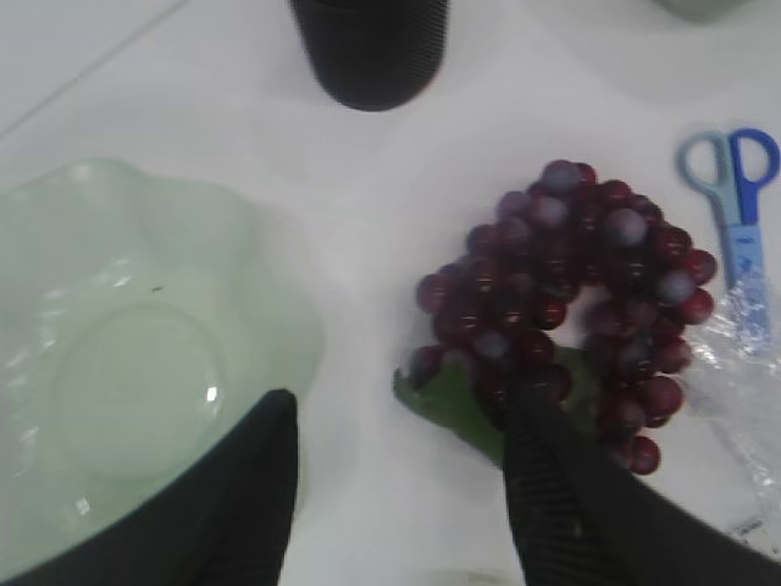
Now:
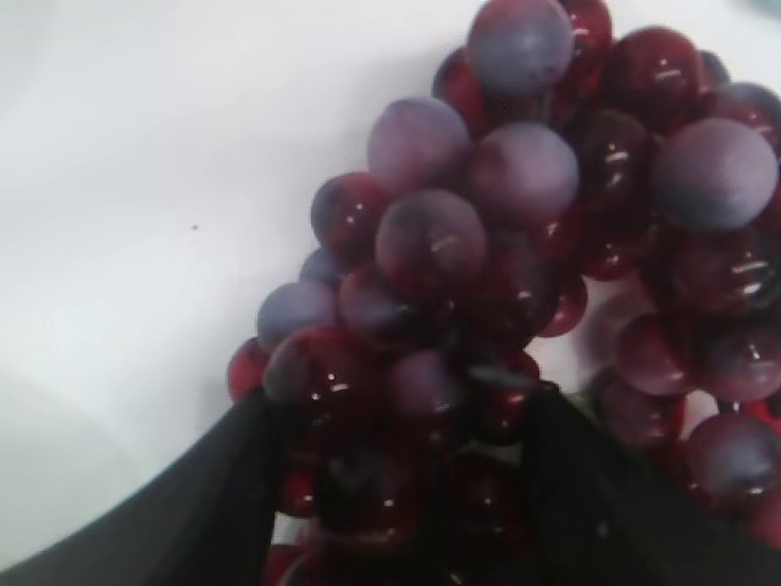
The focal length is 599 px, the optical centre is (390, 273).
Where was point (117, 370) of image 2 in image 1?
[376, 285]
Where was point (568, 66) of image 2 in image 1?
[586, 190]
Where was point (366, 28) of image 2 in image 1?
[512, 169]
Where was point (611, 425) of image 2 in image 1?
[590, 350]
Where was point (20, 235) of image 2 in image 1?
[353, 221]
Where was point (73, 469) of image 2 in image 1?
[345, 323]
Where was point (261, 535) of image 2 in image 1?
on the gripper
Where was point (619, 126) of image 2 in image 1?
[601, 212]
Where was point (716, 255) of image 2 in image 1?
[629, 260]
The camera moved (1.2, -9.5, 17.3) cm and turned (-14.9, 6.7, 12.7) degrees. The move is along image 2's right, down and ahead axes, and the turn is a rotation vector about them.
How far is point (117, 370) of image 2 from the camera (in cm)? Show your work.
In image 1: (376, 285)
Lens distortion: small
With the camera's turn undone = (376, 285) rotated by (14.9, -6.7, -12.7) degrees = (290, 138)
Disparity in y = 138 - 370 = -232 px
Pixels from centre = 138 - 273 = -135 px
Depth = (focal length * move down - pixels from centre * move ahead) / disparity = (599 * (-9.5) - (-135) * 17.3) / (-232) = (-5690.5 - (-2335.5)) / (-232) = -3355 / (-232) = 14.5 cm
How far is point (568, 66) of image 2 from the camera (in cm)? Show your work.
In image 1: (586, 190)
Lens distortion: small
With the camera's turn undone = (586, 190) rotated by (14.9, -6.7, -12.7) degrees = (482, -9)
Disparity in x = 482 - 568 = -86 px
Pixels from centre = 482 - 390 = 92 px
Depth = (focal length * move right - pixels from centre * move ahead) / disparity = (599 * 1.2 - 92 * 17.3) / (-86) = (718.8 - 1591.6) / (-86) = -872.8 / (-86) = 10.1 cm
